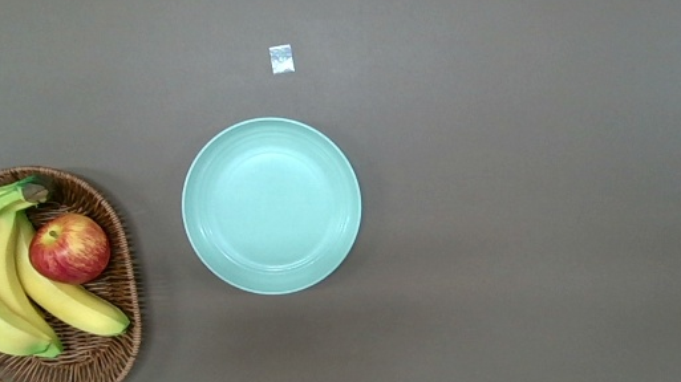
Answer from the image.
The camera sees the small pale scrap at a depth of 574mm.
The real width of the mint-green plate is roughly 199mm.
From the image, the width of the red apple is estimated at 78mm.
The red apple appears at a camera distance of 528mm.
In camera coordinates, the wicker basket has a depth of 604mm.
